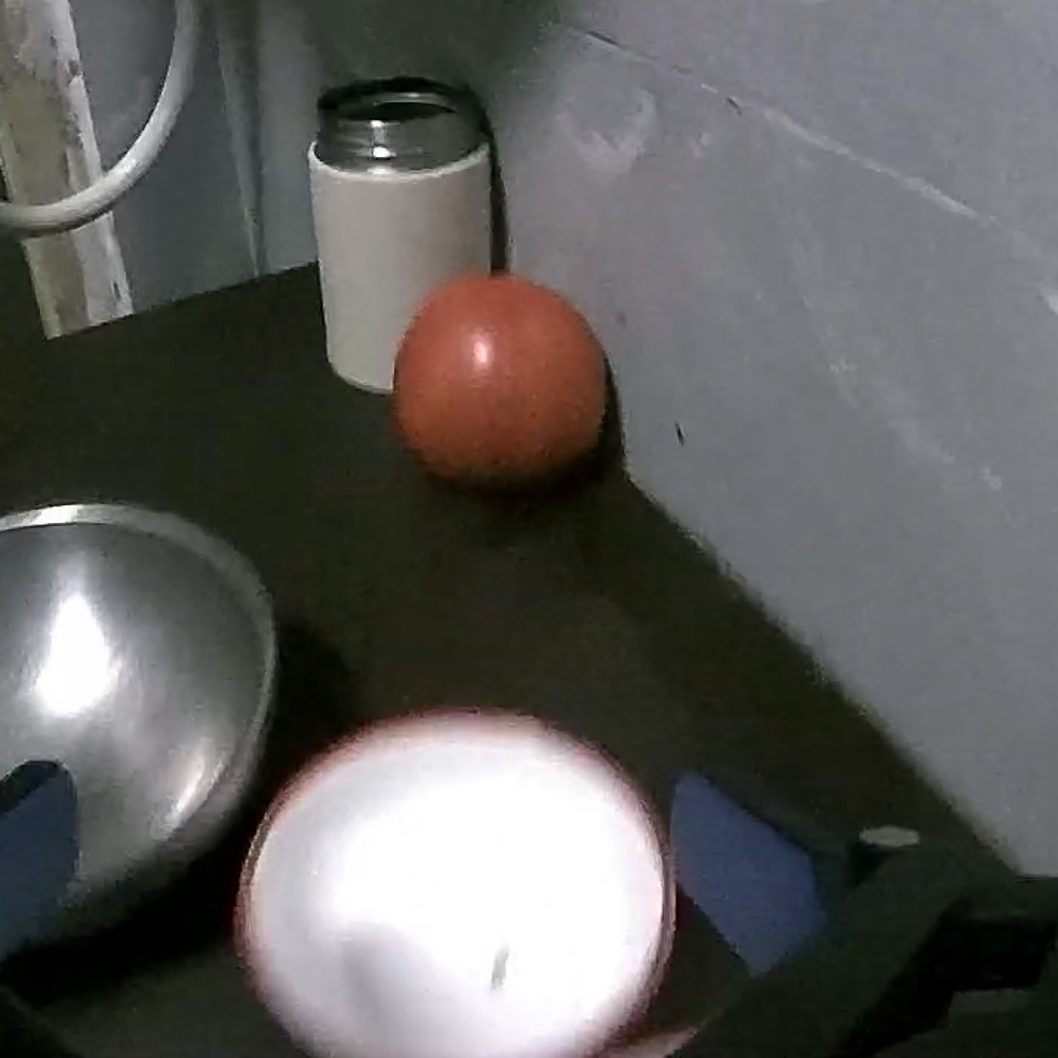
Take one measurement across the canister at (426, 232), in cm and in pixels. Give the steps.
True size: about 7.2 cm
Opposite edges: (315, 243), (503, 225)
Size in the image = sqrt((503 - 315)^2 + (243 - 225)^2) = 189 px
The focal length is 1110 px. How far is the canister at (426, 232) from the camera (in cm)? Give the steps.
Distance = focal length * true size / size in the image = 1110 * 7.2 / 189 = 42.3 cm
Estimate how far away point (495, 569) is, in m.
0.354
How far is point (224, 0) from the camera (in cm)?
60.3
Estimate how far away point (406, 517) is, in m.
0.377
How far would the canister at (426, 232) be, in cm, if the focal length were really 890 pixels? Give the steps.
Distance = focal length * true size / size in the image = 890 * 7.2 / 189 = 33.9 cm
